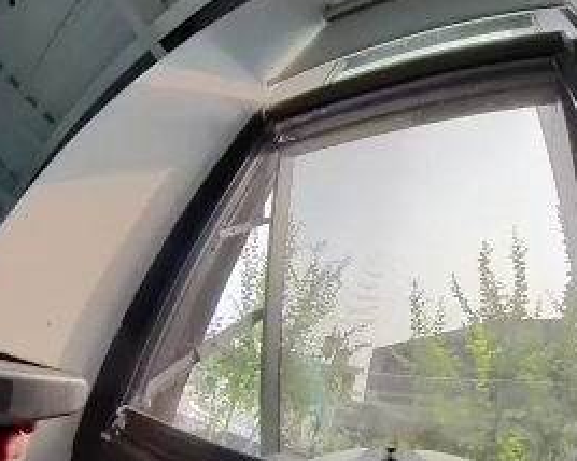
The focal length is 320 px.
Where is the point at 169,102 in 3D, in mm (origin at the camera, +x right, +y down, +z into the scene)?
(-238, -250, 653)

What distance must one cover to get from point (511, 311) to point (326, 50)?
820 millimetres

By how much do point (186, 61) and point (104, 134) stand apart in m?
0.252

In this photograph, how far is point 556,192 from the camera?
1.479ft

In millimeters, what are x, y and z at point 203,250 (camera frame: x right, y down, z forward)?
(-161, 36, 637)

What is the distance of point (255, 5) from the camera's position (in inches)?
34.40

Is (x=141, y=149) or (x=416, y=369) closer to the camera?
(x=416, y=369)

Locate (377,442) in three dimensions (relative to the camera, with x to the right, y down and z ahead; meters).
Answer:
(0.151, 0.403, 0.521)

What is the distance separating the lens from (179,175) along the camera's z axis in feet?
2.178

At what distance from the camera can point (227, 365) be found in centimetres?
67.2

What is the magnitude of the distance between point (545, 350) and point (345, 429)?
1.370 feet

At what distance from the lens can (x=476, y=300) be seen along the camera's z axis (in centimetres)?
48.9

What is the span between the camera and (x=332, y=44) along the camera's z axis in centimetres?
91.2

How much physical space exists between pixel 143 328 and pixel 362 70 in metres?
0.689

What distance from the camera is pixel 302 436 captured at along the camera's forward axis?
627 millimetres

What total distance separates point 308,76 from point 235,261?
0.488m

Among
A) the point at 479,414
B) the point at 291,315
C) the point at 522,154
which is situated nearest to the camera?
the point at 479,414

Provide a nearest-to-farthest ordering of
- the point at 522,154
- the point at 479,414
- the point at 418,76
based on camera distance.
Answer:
the point at 479,414, the point at 522,154, the point at 418,76

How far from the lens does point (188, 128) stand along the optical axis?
0.687 metres

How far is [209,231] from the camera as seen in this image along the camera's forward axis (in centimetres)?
65.7

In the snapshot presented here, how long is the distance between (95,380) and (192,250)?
270 millimetres

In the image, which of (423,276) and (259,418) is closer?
(423,276)

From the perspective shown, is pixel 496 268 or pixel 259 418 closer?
pixel 496 268
